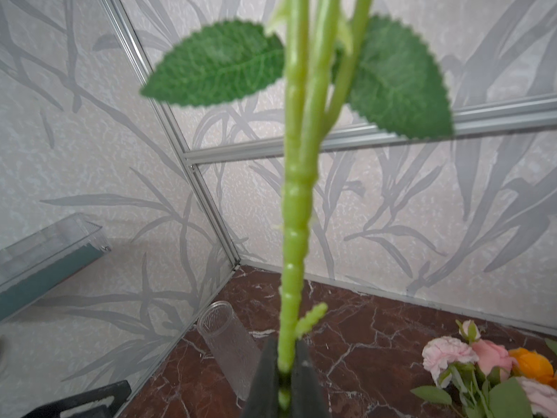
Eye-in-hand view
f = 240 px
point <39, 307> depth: 20 inches
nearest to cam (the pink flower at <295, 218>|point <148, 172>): The pink flower at <295, 218>
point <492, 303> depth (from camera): 19 inches
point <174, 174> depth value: 29 inches
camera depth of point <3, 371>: 18 inches
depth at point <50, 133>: 20 inches
